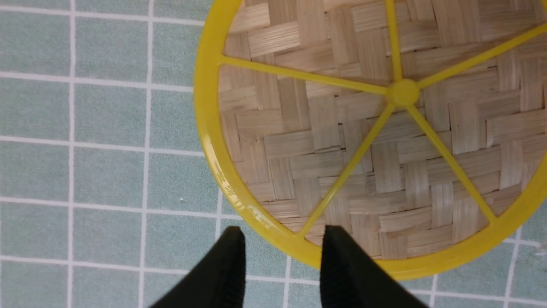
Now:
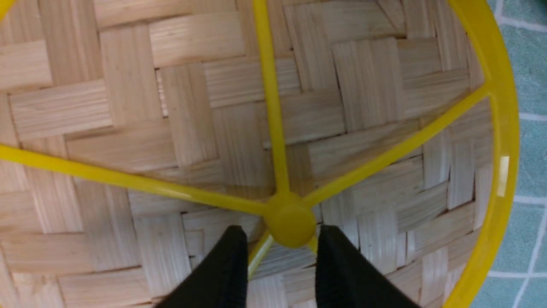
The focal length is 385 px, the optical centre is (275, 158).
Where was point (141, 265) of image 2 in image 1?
[310, 128]
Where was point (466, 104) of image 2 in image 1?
[529, 32]
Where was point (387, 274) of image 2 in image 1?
[471, 152]
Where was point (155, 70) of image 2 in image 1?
[325, 13]
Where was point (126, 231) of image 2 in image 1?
[304, 107]
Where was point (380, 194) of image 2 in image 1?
[465, 91]
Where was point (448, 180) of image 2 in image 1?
[518, 89]
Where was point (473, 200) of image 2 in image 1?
[543, 108]
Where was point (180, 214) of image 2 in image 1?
[334, 96]
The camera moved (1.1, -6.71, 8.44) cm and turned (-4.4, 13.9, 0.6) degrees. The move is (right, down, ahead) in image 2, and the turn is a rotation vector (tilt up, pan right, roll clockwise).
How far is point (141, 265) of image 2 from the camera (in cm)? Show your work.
Same point in image 1: (310, 128)
Lens distortion: small
With the camera's turn undone = (310, 128) rotated by (4.4, -13.9, -0.6) degrees = (215, 98)
Disparity in y = 98 − 265 = -167 px
Pixels from centre = 98 − 158 = -60 px
Depth = (focal length × move down − pixels from centre × move ahead) / disparity = (385 × (-6.71) − (-60) × 8.44) / (-167) = (-2583.35 − (-506.4)) / (-167) = -2076.95 / (-167) = 12.4 cm
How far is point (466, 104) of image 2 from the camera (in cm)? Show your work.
Same point in image 1: (529, 32)
Lens distortion: small
With the camera's turn undone = (529, 32) rotated by (4.4, -13.9, -0.6) degrees = (415, 13)
Disparity in y = 13 − 104 = -91 px
Pixels from centre = 13 − 158 = -145 px
Depth = (focal length × move down − pixels from centre × move ahead) / disparity = (385 × (-6.71) − (-145) × 8.44) / (-91) = (-2583.35 − (-1223.8)) / (-91) = -1359.55 / (-91) = 14.9 cm
